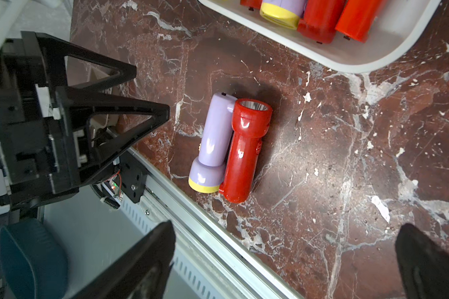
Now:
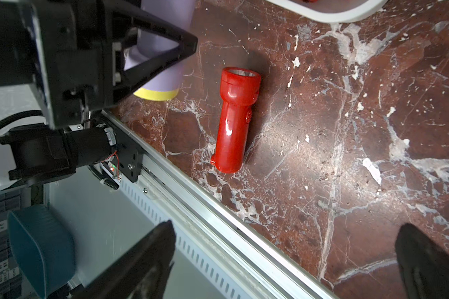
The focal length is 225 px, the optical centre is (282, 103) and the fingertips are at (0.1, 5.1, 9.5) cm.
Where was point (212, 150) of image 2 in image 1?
[219, 177]
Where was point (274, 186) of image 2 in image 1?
[281, 217]
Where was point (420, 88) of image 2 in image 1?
[429, 132]
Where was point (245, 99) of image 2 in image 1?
[256, 132]
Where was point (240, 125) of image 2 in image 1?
[250, 156]
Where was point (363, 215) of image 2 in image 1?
[370, 251]
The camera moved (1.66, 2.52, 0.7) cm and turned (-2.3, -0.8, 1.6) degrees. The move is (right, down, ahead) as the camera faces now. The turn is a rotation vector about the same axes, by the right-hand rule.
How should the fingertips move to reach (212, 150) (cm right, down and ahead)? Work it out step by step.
Same point in image 1: (219, 177)
Lens distortion: small, but non-square pixels can throw off triangulation
Depth ≈ 33.0 cm
Right of the camera ≈ -10.4 cm
Down from the camera ≈ 6.4 cm
Offset = (right, down, depth) - fingertips = (-10.4, 6.4, 33.0) - (0.1, 5.1, 9.5) = (-10.5, 1.3, 23.5) cm
Between the fingers? no
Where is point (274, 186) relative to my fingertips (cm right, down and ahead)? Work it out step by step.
Same point in image 1: (281, 217)
Lens distortion: small, but non-square pixels can throw off triangulation
Depth ≈ 28.6 cm
Right of the camera ≈ -1.1 cm
Down from the camera ≈ 9.8 cm
Offset = (right, down, depth) - fingertips = (-1.1, 9.8, 28.6) - (0.1, 5.1, 9.5) = (-1.2, 4.7, 19.1) cm
Between the fingers? no
